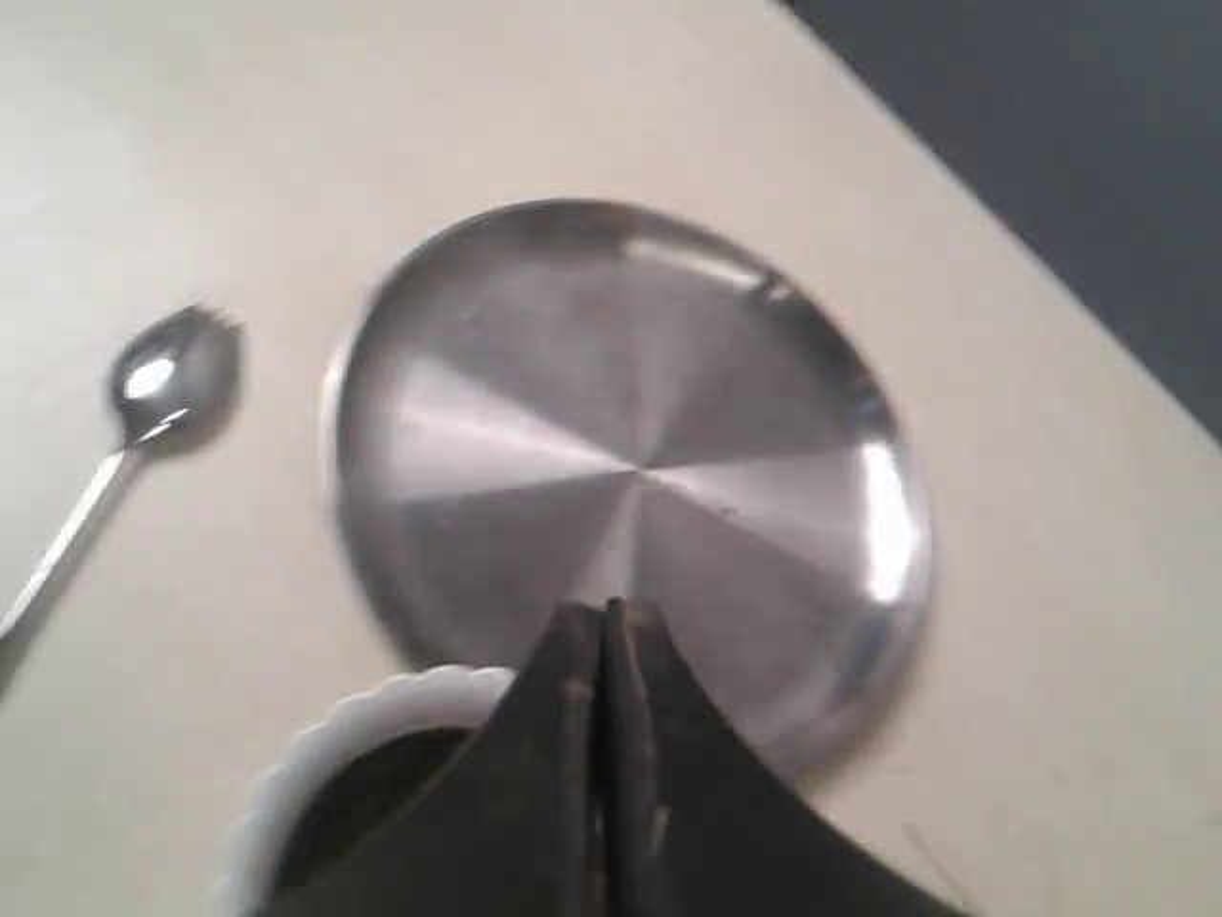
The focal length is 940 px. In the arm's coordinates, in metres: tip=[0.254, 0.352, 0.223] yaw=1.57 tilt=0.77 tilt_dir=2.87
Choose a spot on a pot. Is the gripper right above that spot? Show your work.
Pot: pixel (365, 736)
Going straight down, the gripper lands at: (434, 738)
Error right in the picture ≈ -0.020 m
Error up in the picture ≈ -0.001 m
Picture right, in the arm's axes = (cos(yaw), sin(yaw)) = (cos(1.57), sin(1.57)) = (0.001, 1.000)
Picture up, in the arm's axes = (-sin(yaw), cos(yaw)) = (-1.000, 0.001)
Move = error right × picture right + error up × picture up = -0.020 × (0.001, 1.000) + (-0.001) × (-1.000, 0.001) = (0.001, -0.020) m
New position = tip + move = (0.254, 0.352) + (0.001, -0.020) = (0.255, 0.332) m
Distance to move = √(0.001² + (-0.020)²) = 0.02002 m
Lined up (within 0.02 m)? 0.02002 ≥ 0.02, so no
